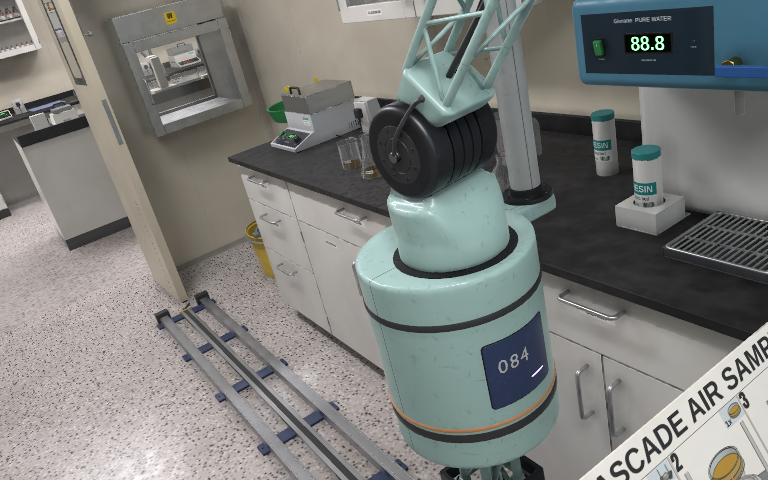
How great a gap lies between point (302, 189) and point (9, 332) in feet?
8.14

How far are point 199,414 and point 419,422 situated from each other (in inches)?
71.67

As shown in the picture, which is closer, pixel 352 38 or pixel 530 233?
pixel 530 233

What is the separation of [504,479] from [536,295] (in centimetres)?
56.0

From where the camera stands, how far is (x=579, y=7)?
1217mm

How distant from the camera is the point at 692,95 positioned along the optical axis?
1.30 m

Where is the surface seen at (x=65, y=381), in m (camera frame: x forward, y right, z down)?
(3.127, -1.531, 0.680)

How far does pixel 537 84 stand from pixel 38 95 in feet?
20.53

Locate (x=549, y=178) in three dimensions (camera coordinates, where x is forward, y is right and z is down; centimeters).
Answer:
(178.5, 45.4, -16.9)

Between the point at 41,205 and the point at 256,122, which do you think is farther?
the point at 41,205

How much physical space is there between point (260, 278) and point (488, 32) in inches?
112.39

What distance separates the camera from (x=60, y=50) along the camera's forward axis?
3.38 meters

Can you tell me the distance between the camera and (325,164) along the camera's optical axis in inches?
94.61

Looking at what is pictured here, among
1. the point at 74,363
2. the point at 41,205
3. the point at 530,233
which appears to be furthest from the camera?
the point at 41,205

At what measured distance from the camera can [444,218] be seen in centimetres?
91.3

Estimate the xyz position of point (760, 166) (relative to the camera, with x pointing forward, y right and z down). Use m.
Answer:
(1.243, 0.720, -0.140)

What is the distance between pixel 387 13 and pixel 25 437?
90.42 inches

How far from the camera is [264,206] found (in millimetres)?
2806

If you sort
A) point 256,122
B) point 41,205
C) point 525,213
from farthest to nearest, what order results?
point 41,205 → point 256,122 → point 525,213

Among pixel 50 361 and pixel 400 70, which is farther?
pixel 50 361

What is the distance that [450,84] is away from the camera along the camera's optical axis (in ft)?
2.82

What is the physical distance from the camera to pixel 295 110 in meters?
2.72

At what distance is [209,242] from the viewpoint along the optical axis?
415.0cm
